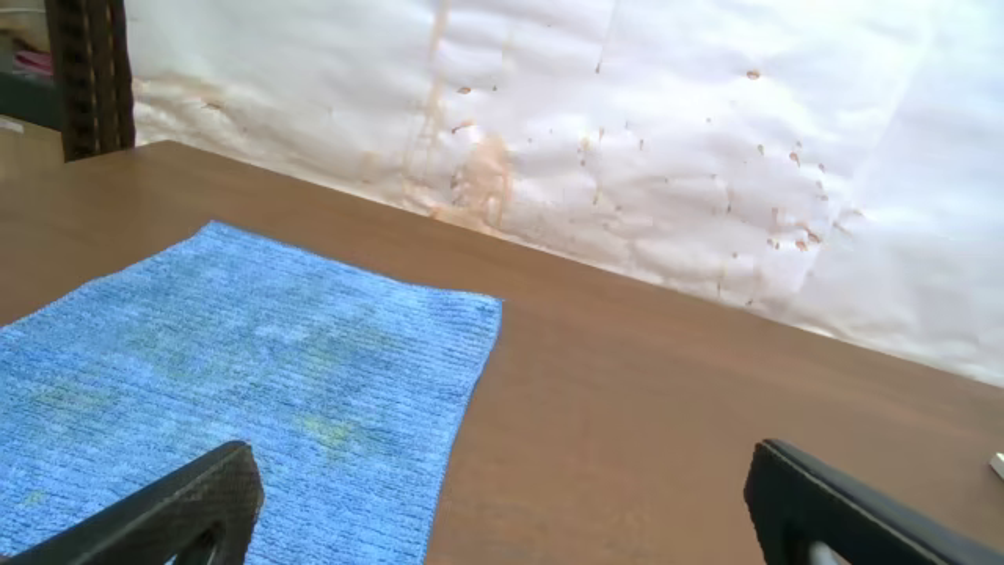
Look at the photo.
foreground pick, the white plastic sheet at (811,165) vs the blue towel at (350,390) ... The blue towel
